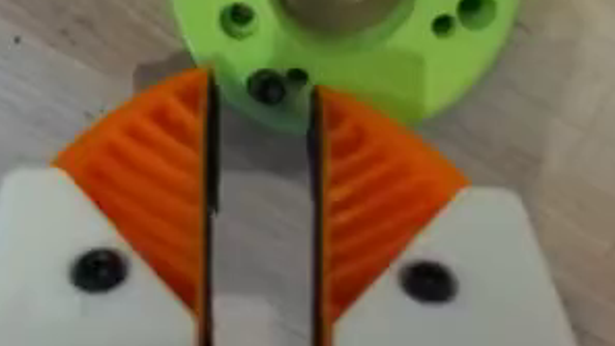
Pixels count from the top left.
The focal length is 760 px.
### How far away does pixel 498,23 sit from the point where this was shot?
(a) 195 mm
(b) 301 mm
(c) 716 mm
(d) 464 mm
a

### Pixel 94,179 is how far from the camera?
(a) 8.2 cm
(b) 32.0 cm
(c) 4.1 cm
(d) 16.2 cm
d

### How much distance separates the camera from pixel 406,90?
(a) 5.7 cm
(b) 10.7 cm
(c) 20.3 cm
c

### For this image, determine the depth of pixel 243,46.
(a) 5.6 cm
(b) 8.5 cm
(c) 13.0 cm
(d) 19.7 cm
d

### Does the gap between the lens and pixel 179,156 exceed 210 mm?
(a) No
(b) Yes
a

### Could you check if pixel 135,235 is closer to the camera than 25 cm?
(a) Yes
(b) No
a

